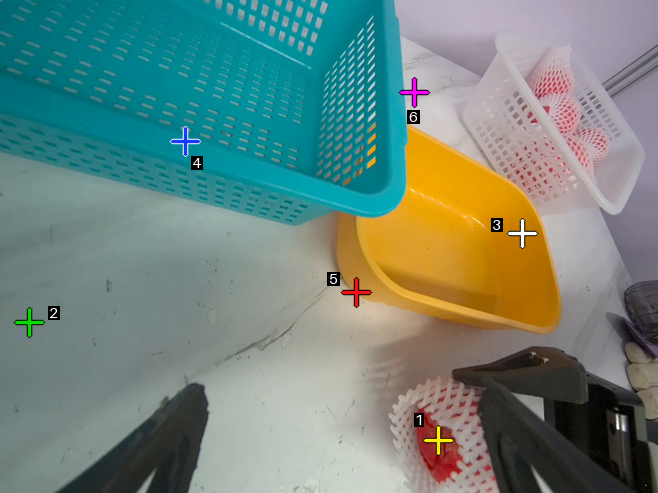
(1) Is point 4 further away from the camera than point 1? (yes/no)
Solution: no
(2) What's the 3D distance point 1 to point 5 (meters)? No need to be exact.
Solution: 0.12
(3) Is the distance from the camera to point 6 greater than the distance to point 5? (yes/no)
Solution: yes
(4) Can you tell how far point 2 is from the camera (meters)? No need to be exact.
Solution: 0.17
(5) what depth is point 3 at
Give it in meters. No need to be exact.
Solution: 0.32
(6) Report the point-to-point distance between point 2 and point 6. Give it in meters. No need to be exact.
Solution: 0.46
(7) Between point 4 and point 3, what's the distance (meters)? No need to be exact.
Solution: 0.36
